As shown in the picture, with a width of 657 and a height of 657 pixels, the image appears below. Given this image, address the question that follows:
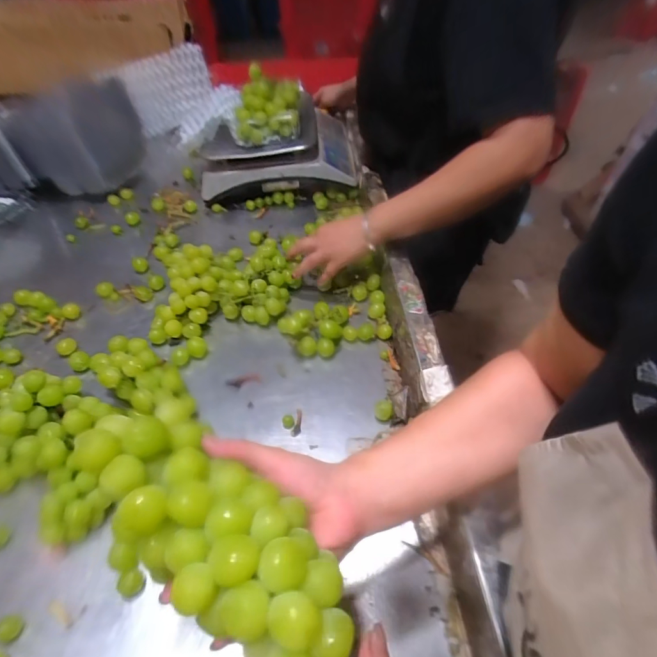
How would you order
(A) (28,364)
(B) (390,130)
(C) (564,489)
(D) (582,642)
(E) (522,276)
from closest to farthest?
(D) (582,642), (C) (564,489), (A) (28,364), (B) (390,130), (E) (522,276)

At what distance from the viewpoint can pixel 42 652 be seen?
0.379 metres

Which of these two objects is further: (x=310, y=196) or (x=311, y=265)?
(x=310, y=196)

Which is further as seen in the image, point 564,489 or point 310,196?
point 310,196

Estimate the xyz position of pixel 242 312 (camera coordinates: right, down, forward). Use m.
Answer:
(-0.133, -0.024, 0.636)

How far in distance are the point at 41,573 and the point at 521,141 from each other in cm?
71.8

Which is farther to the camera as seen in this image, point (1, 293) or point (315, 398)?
point (1, 293)

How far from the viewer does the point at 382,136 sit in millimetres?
713

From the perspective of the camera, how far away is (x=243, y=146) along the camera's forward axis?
2.704 feet

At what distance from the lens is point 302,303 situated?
2.254ft

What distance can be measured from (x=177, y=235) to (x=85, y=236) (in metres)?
0.197

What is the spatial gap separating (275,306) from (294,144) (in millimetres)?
363

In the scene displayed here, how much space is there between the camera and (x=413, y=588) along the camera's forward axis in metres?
0.402

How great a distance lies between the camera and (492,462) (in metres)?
0.309

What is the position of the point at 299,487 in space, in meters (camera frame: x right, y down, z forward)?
(-0.020, 0.111, 0.290)

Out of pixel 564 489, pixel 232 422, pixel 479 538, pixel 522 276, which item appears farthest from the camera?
pixel 522 276

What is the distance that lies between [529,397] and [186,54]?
3.666ft

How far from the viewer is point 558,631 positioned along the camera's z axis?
16.5 centimetres

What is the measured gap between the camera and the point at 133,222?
852mm

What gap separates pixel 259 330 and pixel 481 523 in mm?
411

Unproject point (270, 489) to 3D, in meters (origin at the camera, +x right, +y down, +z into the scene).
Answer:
(-0.036, 0.102, 0.261)

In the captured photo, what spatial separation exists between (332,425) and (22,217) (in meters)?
0.825

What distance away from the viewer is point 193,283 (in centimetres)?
60.5
